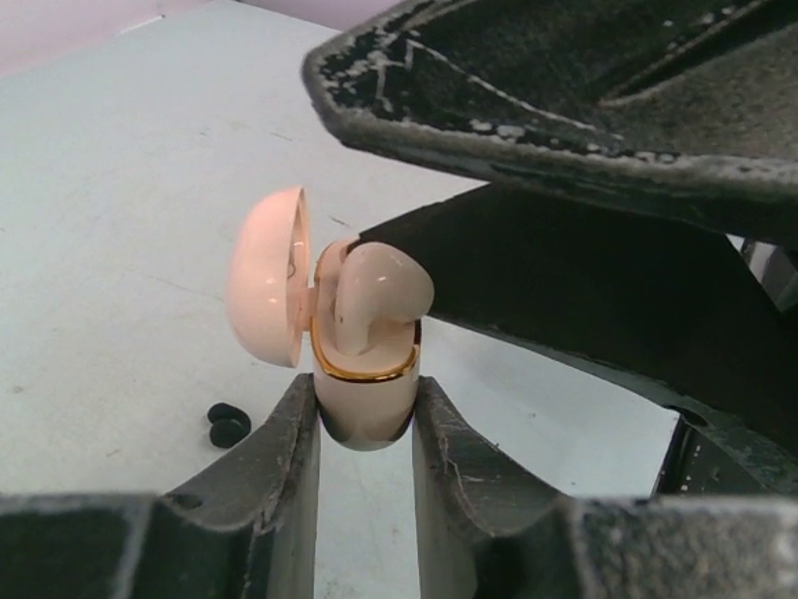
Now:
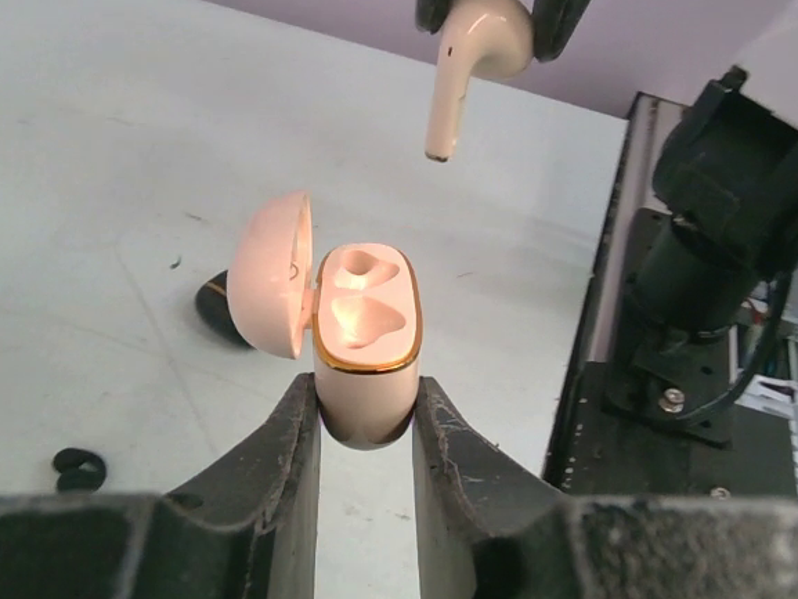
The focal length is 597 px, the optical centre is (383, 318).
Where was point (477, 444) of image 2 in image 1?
on the gripper
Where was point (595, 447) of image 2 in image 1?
[713, 470]
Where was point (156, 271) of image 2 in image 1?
hidden
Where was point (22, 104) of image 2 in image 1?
[202, 119]
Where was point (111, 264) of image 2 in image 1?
hidden
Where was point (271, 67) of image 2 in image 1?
hidden
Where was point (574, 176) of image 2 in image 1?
hidden
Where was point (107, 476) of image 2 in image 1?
[250, 432]
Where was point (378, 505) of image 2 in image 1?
hidden
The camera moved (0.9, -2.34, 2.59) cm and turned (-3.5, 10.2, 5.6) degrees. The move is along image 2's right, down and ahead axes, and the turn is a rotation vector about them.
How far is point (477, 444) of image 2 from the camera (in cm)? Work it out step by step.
In image 1: it moves with the camera, so can't triangulate
Depth by eye: about 10.0 cm
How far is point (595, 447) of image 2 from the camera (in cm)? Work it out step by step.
In image 1: (713, 470)
Lens distortion: small
With the camera's turn undone = (713, 470) rotated by (3.5, -10.2, -5.6) degrees = (593, 397)
Disparity in y = 397 - 447 = -50 px
Pixels from centre = 397 - 318 = 79 px
Depth = (focal length * move down - pixels from centre * move ahead) / disparity = (597 * (-2.34) - 79 * 2.59) / (-50) = (-1396.98 - 204.61) / (-50) = -1601.59 / (-50) = 32.0 cm
